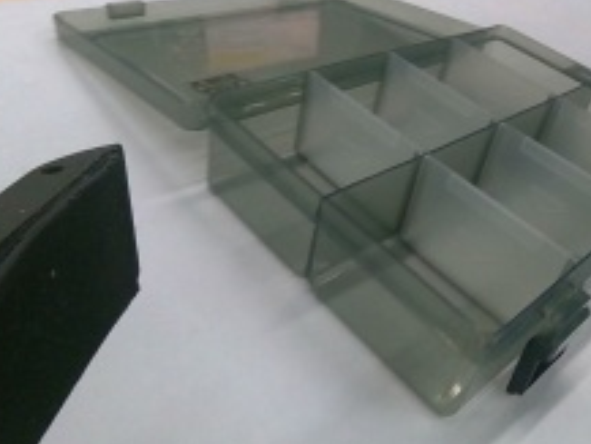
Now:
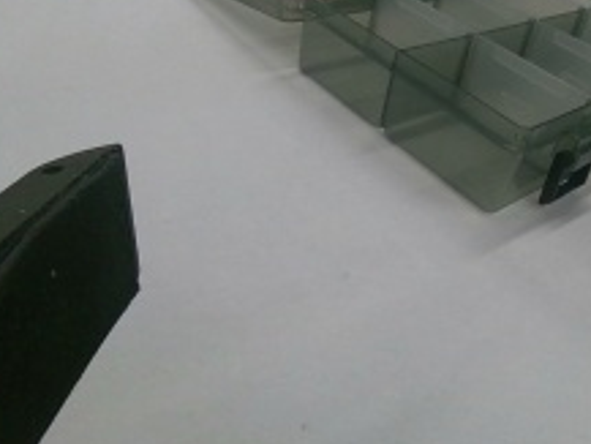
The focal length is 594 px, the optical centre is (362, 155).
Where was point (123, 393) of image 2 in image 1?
out of view
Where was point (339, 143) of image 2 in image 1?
[250, 307]
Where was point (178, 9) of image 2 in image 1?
[62, 99]
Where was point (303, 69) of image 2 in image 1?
[213, 186]
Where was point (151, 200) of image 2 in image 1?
out of view
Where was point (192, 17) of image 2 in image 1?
[78, 111]
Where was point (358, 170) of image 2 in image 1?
[272, 354]
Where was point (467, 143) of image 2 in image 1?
[413, 329]
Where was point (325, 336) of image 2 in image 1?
out of view
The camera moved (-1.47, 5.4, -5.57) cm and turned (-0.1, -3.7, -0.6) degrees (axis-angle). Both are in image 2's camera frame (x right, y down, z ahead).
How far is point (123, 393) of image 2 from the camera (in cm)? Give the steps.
Same point in image 1: out of view, so can't triangulate
Depth by eye: about 14.5 cm
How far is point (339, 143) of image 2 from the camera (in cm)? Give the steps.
Same point in image 1: (250, 307)
Lens distortion: small
Corrected for the turn = (250, 307) rotated by (0.1, 3.7, 0.6) degrees = (288, 303)
Shift in y = 303 - 143 = 160 px
Pixels from centre = 303 - 155 = 148 px
Depth = (focal length * move down - pixels from centre * move ahead) / shift = (594 * 5.4 - 148 * (-5.57)) / 160 = (3207.6 - (-824.36)) / 160 = 4031.96 / 160 = 25.2 cm
